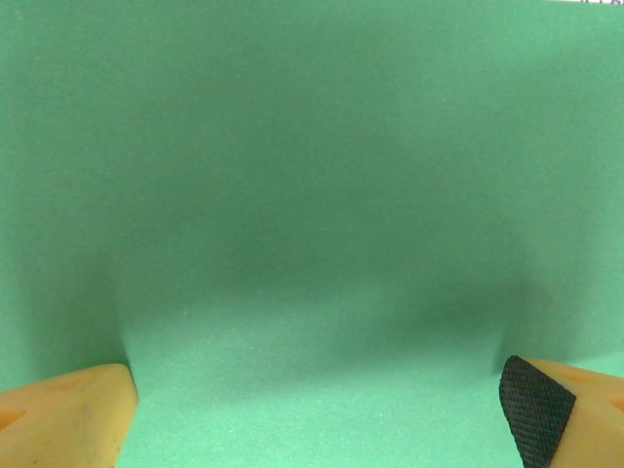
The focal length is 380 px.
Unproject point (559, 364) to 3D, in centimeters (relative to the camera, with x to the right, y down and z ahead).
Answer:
(5.5, 2.9, 8.4)

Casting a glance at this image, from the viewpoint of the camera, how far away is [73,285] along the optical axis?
0.282 ft

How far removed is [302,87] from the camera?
0.08 m

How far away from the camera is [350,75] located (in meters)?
0.08

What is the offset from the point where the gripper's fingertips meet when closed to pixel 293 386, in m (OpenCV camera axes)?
(-0.007, 0.003, 0.003)

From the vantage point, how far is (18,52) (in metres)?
0.07

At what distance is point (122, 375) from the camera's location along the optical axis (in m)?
0.09

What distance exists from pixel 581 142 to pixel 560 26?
0.03m

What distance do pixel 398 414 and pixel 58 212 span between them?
0.316ft

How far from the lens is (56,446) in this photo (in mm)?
67

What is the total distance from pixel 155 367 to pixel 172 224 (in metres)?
0.04

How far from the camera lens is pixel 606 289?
9.5 centimetres

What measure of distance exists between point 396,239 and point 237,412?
6.0cm

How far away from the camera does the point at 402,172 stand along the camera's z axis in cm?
8.4

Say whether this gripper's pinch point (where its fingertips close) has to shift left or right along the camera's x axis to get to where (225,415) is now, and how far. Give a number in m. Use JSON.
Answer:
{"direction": "left", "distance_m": 0.024}

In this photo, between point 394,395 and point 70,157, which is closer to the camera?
point 70,157

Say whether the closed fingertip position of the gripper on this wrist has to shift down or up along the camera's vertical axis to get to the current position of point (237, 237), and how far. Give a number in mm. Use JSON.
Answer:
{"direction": "up", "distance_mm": 35}

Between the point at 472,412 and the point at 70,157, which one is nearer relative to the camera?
the point at 70,157

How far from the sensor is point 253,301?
0.09m

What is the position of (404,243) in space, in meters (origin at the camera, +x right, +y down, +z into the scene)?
(0.021, 0.002, 0.088)

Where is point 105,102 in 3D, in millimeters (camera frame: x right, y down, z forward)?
(-42, -26, 76)

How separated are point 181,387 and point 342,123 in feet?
0.24

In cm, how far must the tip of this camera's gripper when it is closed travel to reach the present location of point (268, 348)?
1.5
